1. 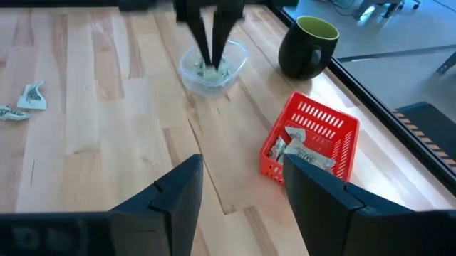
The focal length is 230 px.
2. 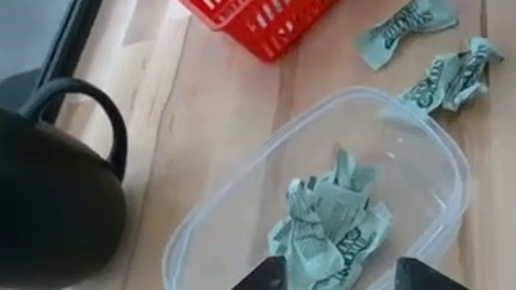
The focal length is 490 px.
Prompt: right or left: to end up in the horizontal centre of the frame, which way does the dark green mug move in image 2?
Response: right

